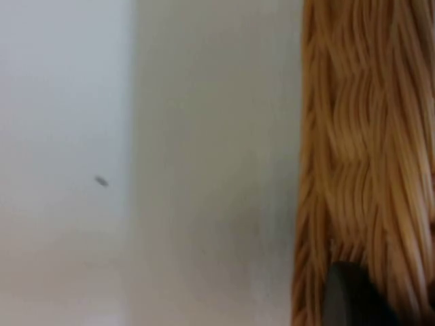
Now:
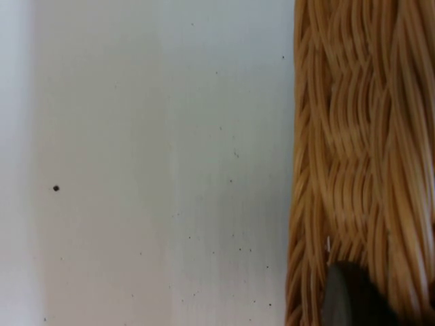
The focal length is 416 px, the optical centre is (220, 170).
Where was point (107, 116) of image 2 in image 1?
[162, 103]
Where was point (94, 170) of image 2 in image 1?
[152, 165]
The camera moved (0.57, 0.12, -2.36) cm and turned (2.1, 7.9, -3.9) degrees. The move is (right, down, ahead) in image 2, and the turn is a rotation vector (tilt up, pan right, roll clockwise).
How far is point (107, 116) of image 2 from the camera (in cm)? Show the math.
Same point in image 1: (162, 103)
Lens distortion: small
With the camera's turn undone = (162, 103) rotated by (-2.1, -7.9, 3.9) degrees = (107, 111)
Shift in y = 111 − 116 = -5 px, too small to triangulate
Estimated depth ≈ 19.0 cm
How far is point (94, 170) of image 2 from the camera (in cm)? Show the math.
Same point in image 1: (152, 165)
Lens distortion: small
With the camera's turn undone = (152, 165) rotated by (-2.1, -7.9, 3.9) degrees = (91, 174)
Shift in y = 174 − 170 = 4 px, too small to triangulate
Estimated depth ≈ 18.6 cm
